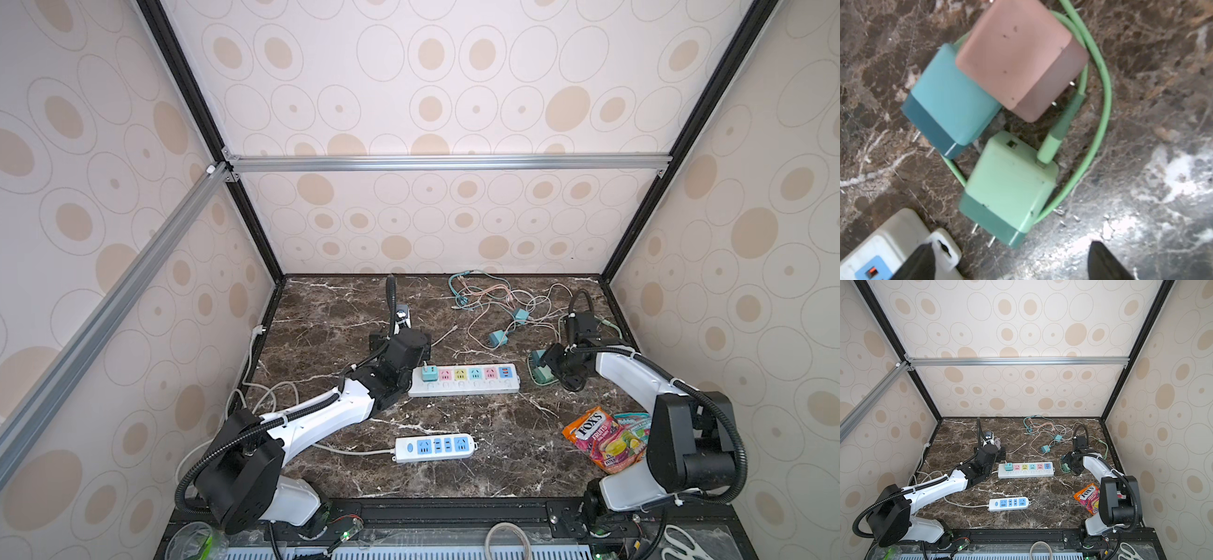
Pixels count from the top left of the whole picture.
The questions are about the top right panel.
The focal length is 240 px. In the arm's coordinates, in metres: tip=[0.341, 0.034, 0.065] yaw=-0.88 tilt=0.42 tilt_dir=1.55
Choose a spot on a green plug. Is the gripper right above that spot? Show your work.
Green plug: pixel (1008, 189)
Spot straight below the gripper: (1025, 215)
Gap right in the image ≈ -0.008 m
Gap up in the image ≈ 0.012 m
Image right, in the arm's axes = (cos(yaw), sin(yaw)) = (cos(-0.88), sin(-0.88)) = (0.637, -0.771)
Image up, in the arm's axes = (-sin(yaw), cos(yaw)) = (0.771, 0.637)
Move = gap right * image right + gap up * image up = -0.008 * (0.637, -0.771) + 0.012 * (0.771, 0.637) = (0.004, 0.014) m
Goal = tip + move = (0.341, 0.034) + (0.004, 0.014) = (0.345, 0.048) m
Length of the move = sqrt(0.004^2 + 0.014^2) = 0.015 m
Lined up (within 0.02 m)? 0.015 < 0.02, so yes
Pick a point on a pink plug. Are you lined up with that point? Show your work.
Pink plug: pixel (1017, 50)
Spot straight below the gripper: (1025, 215)
Gap right in the image ≈ -0.001 m
Gap up in the image ≈ 0.075 m
Image right, in the arm's axes = (cos(yaw), sin(yaw)) = (cos(-0.88), sin(-0.88)) = (0.637, -0.771)
Image up, in the arm's axes = (-sin(yaw), cos(yaw)) = (0.771, 0.637)
Move = gap right * image right + gap up * image up = -0.001 * (0.637, -0.771) + 0.075 * (0.771, 0.637) = (0.057, 0.049) m
Goal = tip + move = (0.341, 0.034) + (0.057, 0.049) = (0.398, 0.083) m
Length of the move = sqrt(0.057^2 + 0.049^2) = 0.075 m
Lined up (within 0.02 m)? 0.075 >= 0.02, so no
